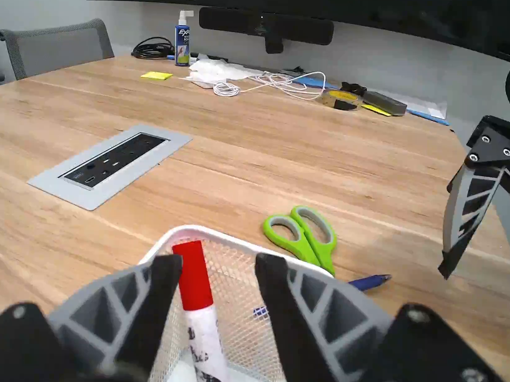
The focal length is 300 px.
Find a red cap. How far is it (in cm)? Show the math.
Position in the image: (195, 278)
Endpoints: (185, 242), (199, 309)
Apparent span = √((199 - 185)² + (309 - 242)²) = 68 px
Real span ≈ 3.6 cm
Depth = focal length · real span / apparent span = 300 · 3.6 / 68 = 15.9 cm
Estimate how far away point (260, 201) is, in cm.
39.0
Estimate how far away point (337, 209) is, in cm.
39.0
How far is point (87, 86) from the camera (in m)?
0.780
